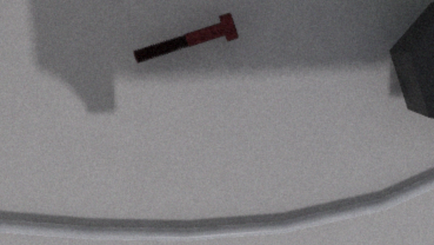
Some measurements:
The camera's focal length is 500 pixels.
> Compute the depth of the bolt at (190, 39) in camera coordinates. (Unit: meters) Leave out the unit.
0.140
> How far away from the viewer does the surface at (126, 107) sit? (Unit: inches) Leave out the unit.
5.9
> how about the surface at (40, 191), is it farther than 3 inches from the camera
Yes.
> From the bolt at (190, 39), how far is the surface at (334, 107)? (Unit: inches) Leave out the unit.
1.8
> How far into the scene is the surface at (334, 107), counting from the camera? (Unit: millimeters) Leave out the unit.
147
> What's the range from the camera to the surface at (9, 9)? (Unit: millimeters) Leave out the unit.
145
